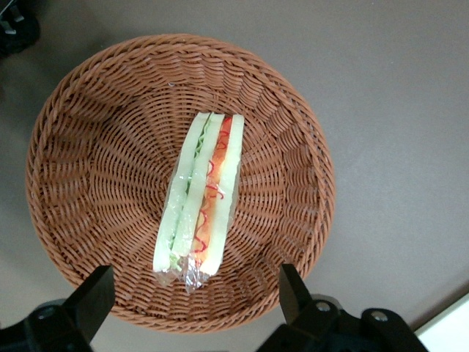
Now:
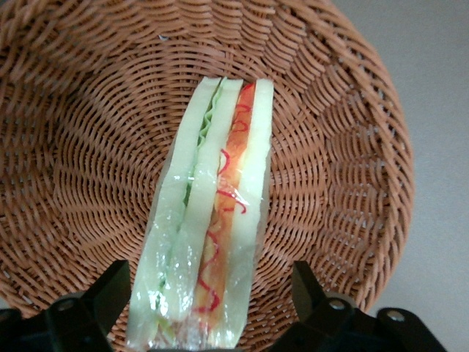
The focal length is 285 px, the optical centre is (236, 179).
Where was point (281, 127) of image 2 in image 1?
[251, 145]
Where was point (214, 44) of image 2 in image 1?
[205, 89]
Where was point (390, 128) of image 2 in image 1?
[319, 148]
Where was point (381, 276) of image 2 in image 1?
[317, 245]
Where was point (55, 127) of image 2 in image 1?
[93, 144]
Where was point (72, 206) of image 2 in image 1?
[102, 200]
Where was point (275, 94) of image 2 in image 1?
[246, 123]
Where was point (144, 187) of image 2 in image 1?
[156, 186]
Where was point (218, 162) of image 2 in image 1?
[207, 168]
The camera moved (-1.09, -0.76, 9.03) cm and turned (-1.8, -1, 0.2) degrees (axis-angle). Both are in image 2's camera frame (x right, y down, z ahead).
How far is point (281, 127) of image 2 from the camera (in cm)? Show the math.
In image 1: (251, 145)
Lens distortion: small
Without the rotation = (251, 145) rotated by (1.8, 1, -0.2) degrees = (256, 136)
Shift in x = 256 - 281 = -25 px
Pixels from centre = 256 - 236 = 20 px
Depth = (focal length · move right - pixels from centre · move ahead) / shift = (285 · (-1.09) - 20 · 9.03) / (-25) = (-310.65 - 180.6) / (-25) = -491.25 / (-25) = 19.6 cm
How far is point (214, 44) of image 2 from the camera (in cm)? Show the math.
In image 1: (205, 89)
Lens distortion: small
Without the rotation = (205, 89) rotated by (1.8, 1, -0.2) degrees = (209, 79)
Shift in y = 79 - 44 = 35 px
Pixels from centre = 79 - 179 = -100 px
Depth = (focal length · move down - pixels from centre · move ahead) / shift = (285 · (-0.76) - (-100) · 9.03) / 35 = (-216.6 - (-903)) / 35 = 686.4 / 35 = 19.6 cm
